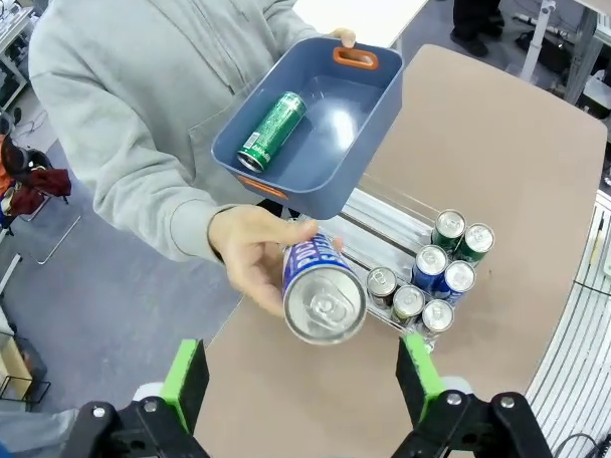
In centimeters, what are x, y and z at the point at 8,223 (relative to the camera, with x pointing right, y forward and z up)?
(-185.9, 172.1, 3.8)

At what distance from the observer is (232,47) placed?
0.567m

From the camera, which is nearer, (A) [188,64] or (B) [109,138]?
(B) [109,138]

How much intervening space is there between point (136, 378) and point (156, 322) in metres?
0.317

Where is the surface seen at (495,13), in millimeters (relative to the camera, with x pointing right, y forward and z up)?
(1395, 2051, 1576)

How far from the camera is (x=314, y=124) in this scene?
0.584m

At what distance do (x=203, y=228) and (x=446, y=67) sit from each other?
843mm

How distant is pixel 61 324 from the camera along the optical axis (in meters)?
1.813

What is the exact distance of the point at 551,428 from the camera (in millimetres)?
608

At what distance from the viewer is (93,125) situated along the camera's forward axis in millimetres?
459

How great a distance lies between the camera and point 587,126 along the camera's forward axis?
73.6 centimetres

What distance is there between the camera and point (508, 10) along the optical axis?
2.176 metres

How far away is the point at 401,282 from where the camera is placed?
25.14 inches

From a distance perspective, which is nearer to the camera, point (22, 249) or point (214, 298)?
point (214, 298)

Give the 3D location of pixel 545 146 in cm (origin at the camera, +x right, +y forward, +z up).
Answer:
(59.2, 74.1, 20.5)

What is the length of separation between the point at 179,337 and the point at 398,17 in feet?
5.465

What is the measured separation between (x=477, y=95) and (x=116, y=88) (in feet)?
2.737

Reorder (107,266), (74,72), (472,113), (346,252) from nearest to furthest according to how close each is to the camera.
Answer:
(74,72), (346,252), (472,113), (107,266)

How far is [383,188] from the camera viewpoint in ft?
2.557

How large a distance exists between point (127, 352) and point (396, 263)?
1.591 meters

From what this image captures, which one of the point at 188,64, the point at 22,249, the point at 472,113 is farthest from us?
the point at 22,249

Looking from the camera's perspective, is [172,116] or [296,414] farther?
[296,414]

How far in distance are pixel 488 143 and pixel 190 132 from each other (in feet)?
2.177
